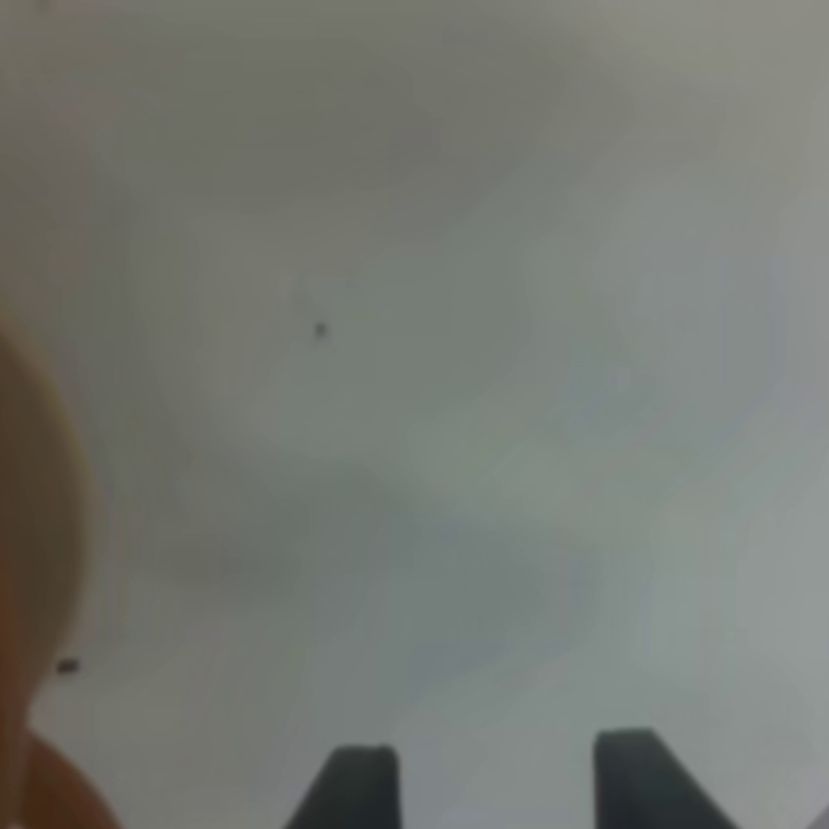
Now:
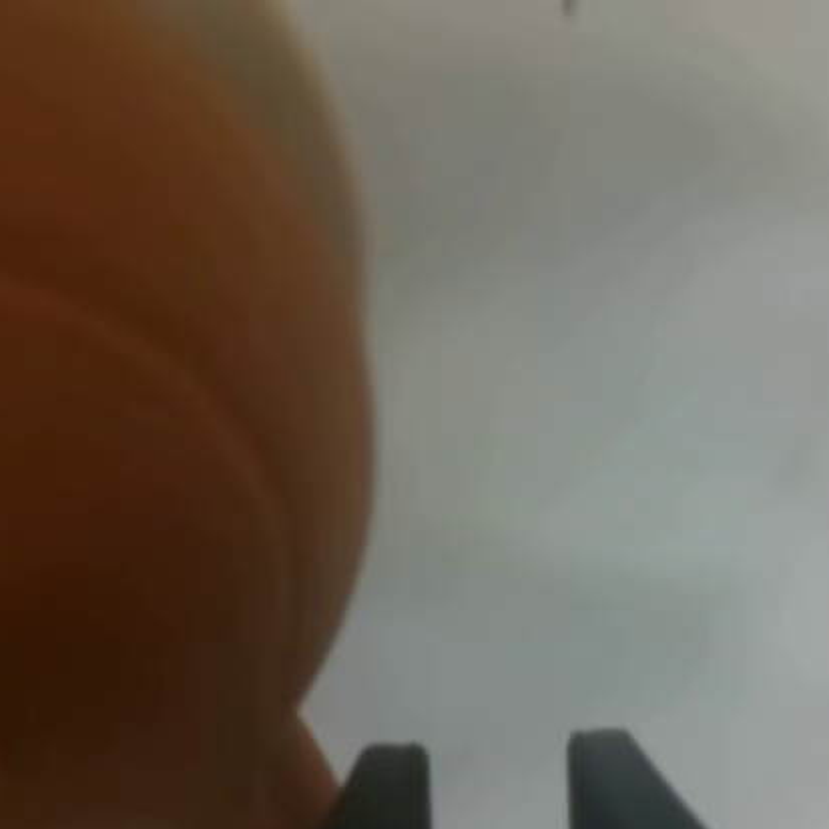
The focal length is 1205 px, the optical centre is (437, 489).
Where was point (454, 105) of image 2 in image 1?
[194, 405]
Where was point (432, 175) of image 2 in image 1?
[171, 459]
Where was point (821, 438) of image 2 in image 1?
[534, 655]
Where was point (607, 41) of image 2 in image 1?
[338, 356]
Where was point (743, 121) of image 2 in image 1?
[464, 414]
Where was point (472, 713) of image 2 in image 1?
out of view
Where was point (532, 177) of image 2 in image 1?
[267, 459]
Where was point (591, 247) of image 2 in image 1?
[321, 511]
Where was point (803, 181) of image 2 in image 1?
[519, 458]
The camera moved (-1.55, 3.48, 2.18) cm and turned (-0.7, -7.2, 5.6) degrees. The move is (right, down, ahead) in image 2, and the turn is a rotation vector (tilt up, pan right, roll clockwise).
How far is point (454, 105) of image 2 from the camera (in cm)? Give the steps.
Match in image 1: (194, 405)
Lens distortion: small
With the camera's turn undone = (194, 405) rotated by (0.7, 7.2, -5.6) degrees = (341, 408)
Parallax in y = 408 − 105 = 303 px
Pixels from centre = 408 − 489 = -81 px
Depth = (focal length × move down − pixels from centre × move ahead) / parallax = (1205 × 3.48 − (-81) × 2.18) / 303 = (4193.4 − (-176.58)) / 303 = 4369.98 / 303 = 14.4 cm
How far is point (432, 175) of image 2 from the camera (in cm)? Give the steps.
Match in image 1: (171, 459)
Lens distortion: small
With the camera's turn undone = (171, 459) rotated by (0.7, 7.2, -5.6) degrees = (324, 463)
Parallax in y = 463 − 175 = 288 px
Pixels from centre = 463 − 489 = -26 px
Depth = (focal length × move down − pixels from centre × move ahead) / parallax = (1205 × 3.48 − (-26) × 2.18) / 288 = (4193.4 − (-56.68)) / 288 = 4250.08 / 288 = 14.8 cm
